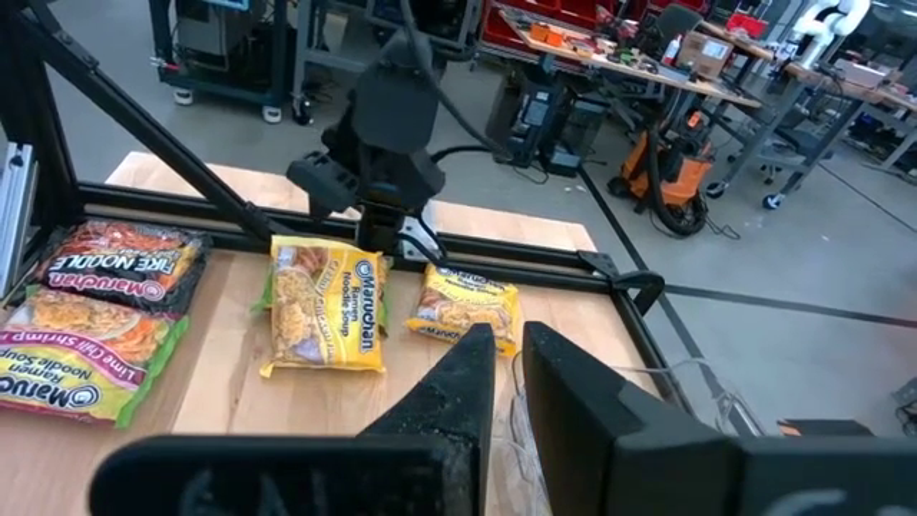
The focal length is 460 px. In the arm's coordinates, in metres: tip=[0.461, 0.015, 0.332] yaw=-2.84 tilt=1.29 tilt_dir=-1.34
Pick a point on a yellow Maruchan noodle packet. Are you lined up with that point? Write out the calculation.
Yellow Maruchan noodle packet: at (330, 274)
Going straight down, the gripper lands: below the image
Gap right in the image: about -0.092 m
Gap up in the image: about 0.305 m
Image right, in the arm's axes = (cos(yaw), sin(yaw)) = (cos(-2.84), sin(-2.84)) = (-0.955, -0.297)
Image up, in the arm's axes = (-sin(yaw), cos(yaw)) = (0.297, -0.955)
Move = gap right * image right + gap up * image up = -0.092 * (-0.955, -0.297) + 0.305 * (0.297, -0.955) = (0.178, -0.264) m
Target = tip + move = (0.461, 0.015) + (0.178, -0.264) = (0.639, -0.249) m
Distance to move = sqrt(0.178^2 + (-0.264)^2) = 0.318 m
Lined up (within 0.02 m)? 0.318 >= 0.02, so no
